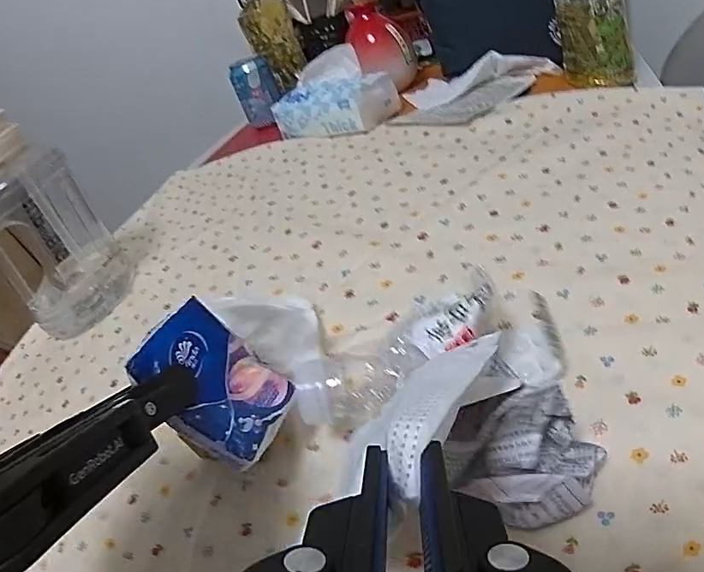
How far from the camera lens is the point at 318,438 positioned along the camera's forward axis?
0.269 metres

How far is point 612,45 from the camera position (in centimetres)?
49.6

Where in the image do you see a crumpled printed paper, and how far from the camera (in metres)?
(525,446), 0.180 metres

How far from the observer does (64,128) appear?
1.422m

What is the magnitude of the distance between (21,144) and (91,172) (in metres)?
1.225

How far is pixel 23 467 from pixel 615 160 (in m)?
0.439

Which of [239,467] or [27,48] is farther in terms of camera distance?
[27,48]

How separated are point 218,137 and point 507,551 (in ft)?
4.317

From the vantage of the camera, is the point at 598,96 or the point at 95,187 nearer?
the point at 598,96

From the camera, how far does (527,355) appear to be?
25.6cm

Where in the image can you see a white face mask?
(435, 395)

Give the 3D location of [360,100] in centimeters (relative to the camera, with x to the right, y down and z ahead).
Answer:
(0.7, -21.5, 58.6)

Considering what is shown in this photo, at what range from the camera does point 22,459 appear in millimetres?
115

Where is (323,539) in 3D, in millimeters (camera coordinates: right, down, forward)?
(-6, 45, 86)

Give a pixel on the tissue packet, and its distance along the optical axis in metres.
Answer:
(217,386), 0.237 metres

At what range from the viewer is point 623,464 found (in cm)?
19.6

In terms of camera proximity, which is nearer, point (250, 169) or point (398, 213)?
point (398, 213)

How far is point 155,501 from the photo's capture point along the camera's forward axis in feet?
0.890

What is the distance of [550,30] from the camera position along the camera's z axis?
1.893 feet

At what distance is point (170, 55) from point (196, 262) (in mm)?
919
